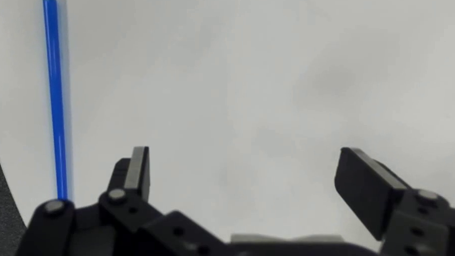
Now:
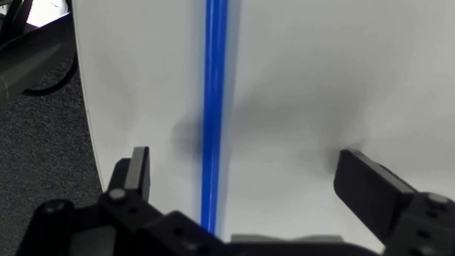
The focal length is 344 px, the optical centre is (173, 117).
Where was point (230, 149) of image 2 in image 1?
[71, 104]
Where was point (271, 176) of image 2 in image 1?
[99, 125]
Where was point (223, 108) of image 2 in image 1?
[64, 76]
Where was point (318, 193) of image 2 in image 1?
[128, 138]
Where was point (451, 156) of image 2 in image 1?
[196, 117]
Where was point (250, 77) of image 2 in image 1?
[78, 57]
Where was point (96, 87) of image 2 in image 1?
out of view
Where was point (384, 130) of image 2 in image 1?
[159, 98]
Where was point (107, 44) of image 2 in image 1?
out of view
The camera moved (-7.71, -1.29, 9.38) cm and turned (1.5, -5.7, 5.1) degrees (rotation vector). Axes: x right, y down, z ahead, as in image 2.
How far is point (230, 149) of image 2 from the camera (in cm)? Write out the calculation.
Same point in image 1: (71, 104)
Lens distortion: small
Corrected for the turn = (71, 104) rotated by (-1.5, 5.7, -5.1) degrees = (107, 121)
Parallax in x = 107 - 230 = -123 px
Pixels from centre = 107 - 173 = -66 px
Depth = (focal length · move right - pixels from centre · move ahead) / parallax = (344 · (-7.71) - (-66) · 9.38) / (-123) = (-2652.24 - (-619.08)) / (-123) = -2033.16 / (-123) = 16.5 cm
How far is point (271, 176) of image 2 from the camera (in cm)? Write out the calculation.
Same point in image 1: (99, 125)
Lens distortion: small
Corrected for the turn = (99, 125) rotated by (-1.5, 5.7, -5.1) degrees = (135, 139)
Parallax in x = 135 - 271 = -136 px
Pixels from centre = 135 - 173 = -38 px
Depth = (focal length · move right - pixels from centre · move ahead) / parallax = (344 · (-7.71) - (-38) · 9.38) / (-136) = (-2652.24 - (-356.44)) / (-136) = -2295.8 / (-136) = 16.9 cm
